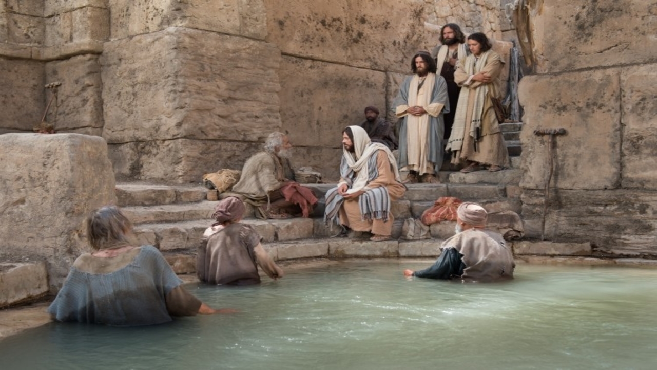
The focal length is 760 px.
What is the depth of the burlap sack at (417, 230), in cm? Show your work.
Endpoints: (401, 229), (429, 229)
True size: about 30.6 cm
Size in the image = 429 - 401 = 28 px
Depth = focal length * true size / size in the image = 760 * 30.6 / 28 = 830.6 cm
